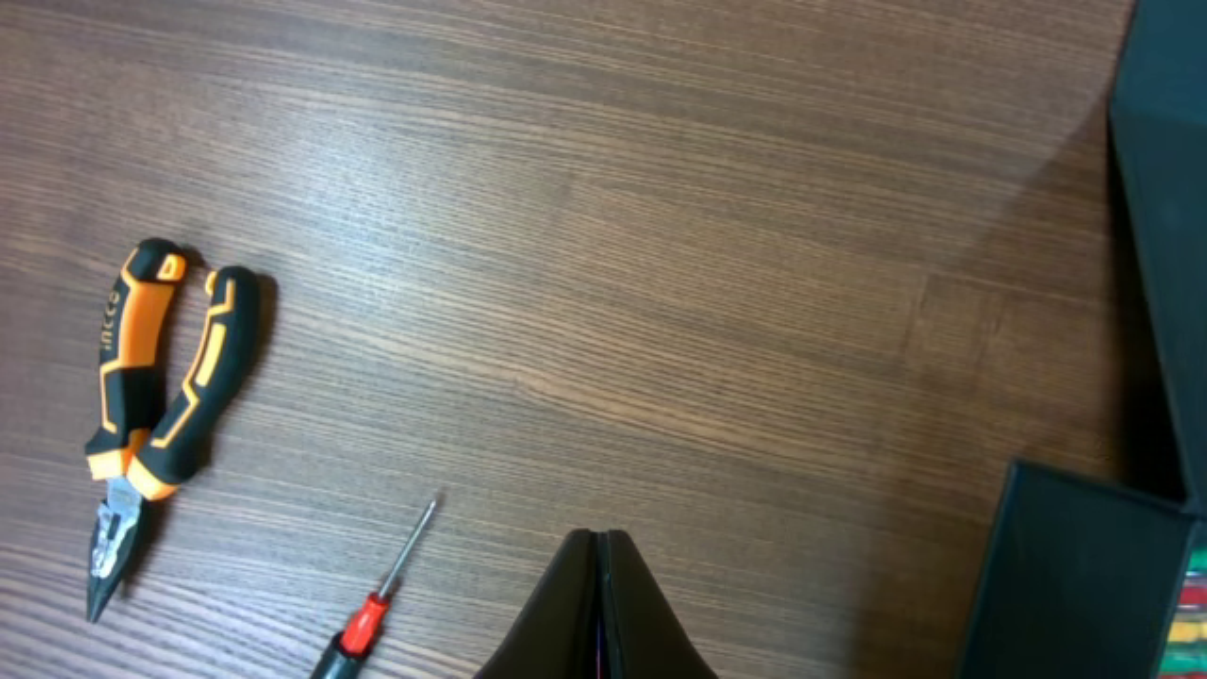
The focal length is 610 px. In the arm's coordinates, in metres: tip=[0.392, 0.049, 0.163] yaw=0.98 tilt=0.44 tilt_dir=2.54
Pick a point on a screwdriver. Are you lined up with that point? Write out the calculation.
Screwdriver: pixel (349, 647)
Going straight down, the gripper lands at: (600, 409)
Offset right in the picture ≈ -0.106 m
Offset up in the picture ≈ -0.102 m
Picture right, in the arm's axes = (cos(yaw), sin(yaw)) = (cos(0.98), sin(0.98)) = (0.557, 0.830)
Picture up, in the arm's axes = (-sin(yaw), cos(yaw)) = (-0.830, 0.557)
Move = offset right · picture right + offset up · picture up = -0.106 · (0.557, 0.830) + (-0.102) · (-0.830, 0.557) = (0.026, -0.145) m
New position = tip + move = (0.392, 0.049) + (0.026, -0.145) = (0.418, -0.096) m
Length of the move = √(0.026² + (-0.145)²) = 0.147 m
Lined up (within 0.02 m)? 0.147 ≥ 0.02, so no
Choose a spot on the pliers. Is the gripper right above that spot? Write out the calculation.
Pliers: pixel (144, 446)
Going straight down, the gripper lands at: (600, 409)
Offset right in the picture ≈ -0.188 m
Offset up in the picture ≈ -0.014 m
Picture right, in the arm's axes = (cos(yaw), sin(yaw)) = (cos(0.98), sin(0.98)) = (0.557, 0.830)
Picture up, in the arm's axes = (-sin(yaw), cos(yaw)) = (-0.830, 0.557)
Move = offset right · picture right + offset up · picture up = -0.188 · (0.557, 0.830) + (-0.014) · (-0.830, 0.557) = (-0.093, -0.164) m
New position = tip + move = (0.392, 0.049) + (-0.093, -0.164) = (0.299, -0.115) m
Length of the move = √((-0.093)² + (-0.164)²) = 0.189 m
Lined up (within 0.02 m)? 0.189 ≥ 0.02, so no
